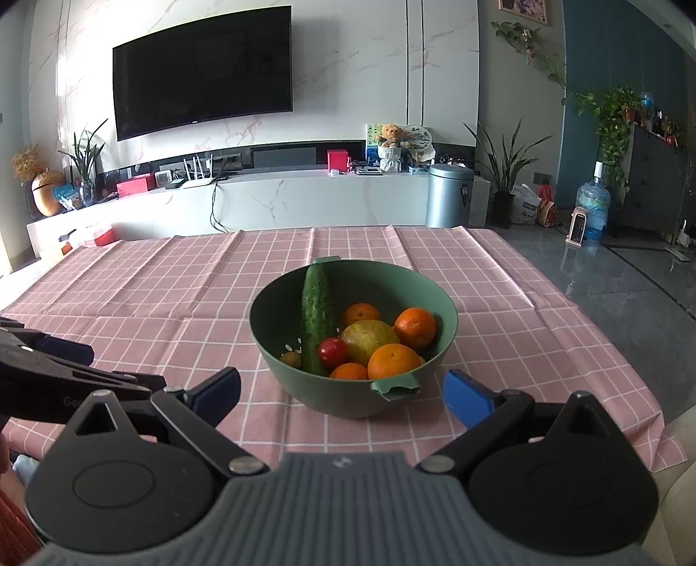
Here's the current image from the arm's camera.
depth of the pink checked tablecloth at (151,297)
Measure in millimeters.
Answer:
It's roughly 472 millimeters from the lens.
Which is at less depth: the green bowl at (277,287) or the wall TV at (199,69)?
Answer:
Closer: the green bowl
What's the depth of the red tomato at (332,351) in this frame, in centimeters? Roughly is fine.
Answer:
Close to 28 centimeters.
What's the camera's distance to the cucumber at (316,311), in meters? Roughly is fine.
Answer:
About 0.32 meters from the camera.
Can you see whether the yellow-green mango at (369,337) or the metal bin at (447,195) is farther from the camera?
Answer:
It would be the metal bin.
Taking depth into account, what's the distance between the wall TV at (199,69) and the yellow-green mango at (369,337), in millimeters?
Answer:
They're about 1997 millimeters apart.
